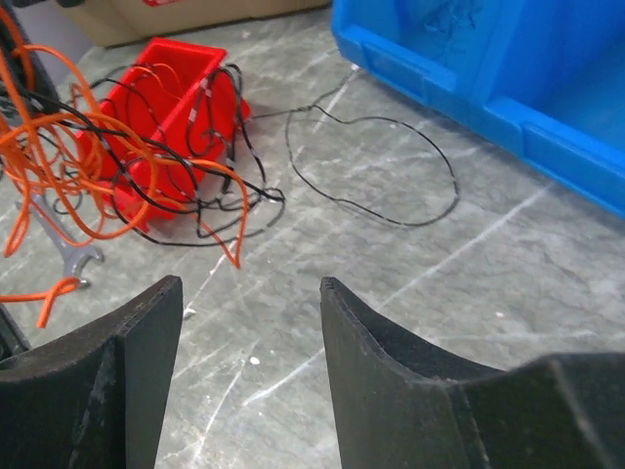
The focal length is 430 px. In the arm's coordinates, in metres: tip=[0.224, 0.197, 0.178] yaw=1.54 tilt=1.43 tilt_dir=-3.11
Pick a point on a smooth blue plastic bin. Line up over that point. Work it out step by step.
Smooth blue plastic bin: at (543, 70)
Where the gripper would land: (367, 382)
Gap right in the image ~ 0.154 m
Gap up in the image ~ 0.181 m
Image right, in the arm's axes = (cos(yaw), sin(yaw)) = (cos(1.54), sin(1.54)) = (0.031, 1.000)
Image up, in the arm's axes = (-sin(yaw), cos(yaw)) = (-1.000, 0.031)
Move = gap right * image right + gap up * image up = 0.154 * (0.031, 1.000) + 0.181 * (-1.000, 0.031) = (-0.176, 0.160) m
Target = tip + move = (0.224, 0.197) + (-0.176, 0.160) = (0.048, 0.357) m
Distance to move = sqrt((-0.176)**2 + 0.160**2) = 0.238 m
Lined up before the move (within 0.02 m)? 0.238 >= 0.02, so no
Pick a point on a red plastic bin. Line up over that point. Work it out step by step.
Red plastic bin: at (170, 92)
Where the gripper would land: (367, 382)
Gap right in the image ~ -0.175 m
Gap up in the image ~ 0.324 m
Image right, in the arm's axes = (cos(yaw), sin(yaw)) = (cos(1.54), sin(1.54)) = (0.031, 1.000)
Image up, in the arm's axes = (-sin(yaw), cos(yaw)) = (-1.000, 0.031)
Move = gap right * image right + gap up * image up = -0.175 * (0.031, 1.000) + 0.324 * (-1.000, 0.031) = (-0.329, -0.165) m
Target = tip + move = (0.224, 0.197) + (-0.329, -0.165) = (-0.105, 0.032) m
Distance to move = sqrt((-0.329)**2 + (-0.165)**2) = 0.368 m
Lined up before the move (within 0.02 m)? 0.368 >= 0.02, so no
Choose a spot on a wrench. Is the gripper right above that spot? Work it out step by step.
Wrench: at (75, 254)
Where the gripper would land: (367, 382)
Gap right in the image ~ -0.304 m
Gap up in the image ~ 0.161 m
Image right, in the arm's axes = (cos(yaw), sin(yaw)) = (cos(1.54), sin(1.54)) = (0.031, 1.000)
Image up, in the arm's axes = (-sin(yaw), cos(yaw)) = (-1.000, 0.031)
Move = gap right * image right + gap up * image up = -0.304 * (0.031, 1.000) + 0.161 * (-1.000, 0.031) = (-0.170, -0.299) m
Target = tip + move = (0.224, 0.197) + (-0.170, -0.299) = (0.054, -0.102) m
Distance to move = sqrt((-0.170)**2 + (-0.299)**2) = 0.344 m
Lined up (within 0.02 m)? 0.344 >= 0.02, so no
